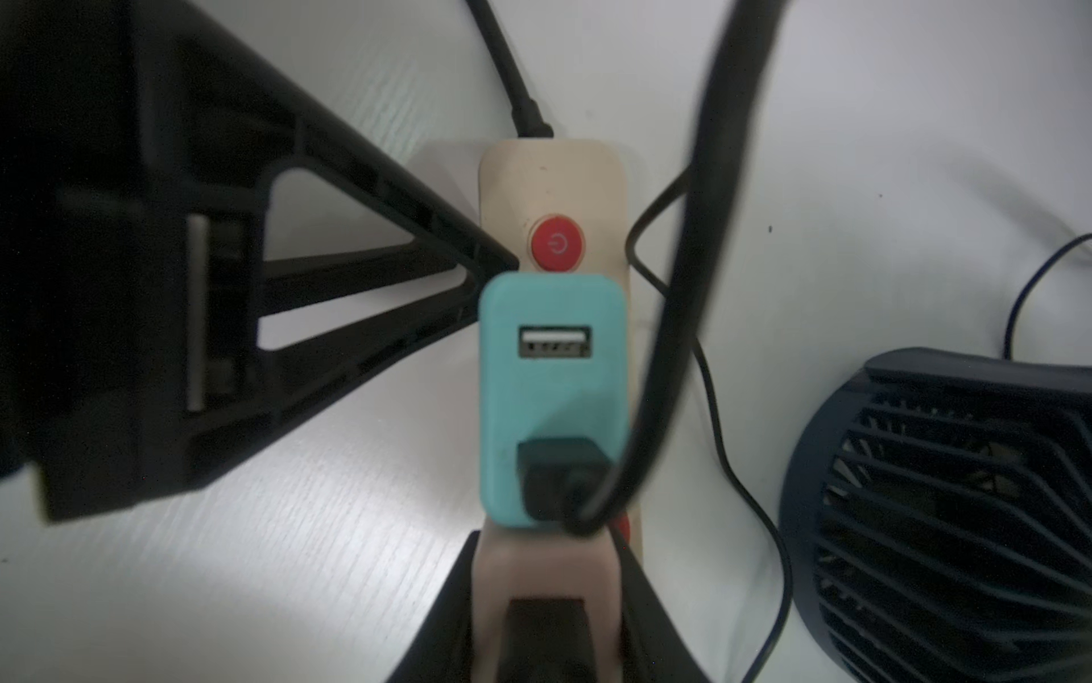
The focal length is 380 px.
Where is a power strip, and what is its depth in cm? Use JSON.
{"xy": [549, 177], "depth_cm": 11.9}
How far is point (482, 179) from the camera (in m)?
0.12
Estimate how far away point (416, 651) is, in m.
0.06
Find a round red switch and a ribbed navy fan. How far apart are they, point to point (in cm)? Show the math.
Round red switch: at (557, 243), depth ≈ 11.7 cm
Ribbed navy fan: at (946, 509), depth ≈ 10.7 cm
Gap in the image plane ≈ 13.1 cm
Depth gap = 11.7 − 10.7 = 1.0 cm
Straight-line distance = √(gap in the image plane² + depth gap²) = √(13.1² + 1.0²) = 13.1 cm
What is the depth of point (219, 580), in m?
0.12
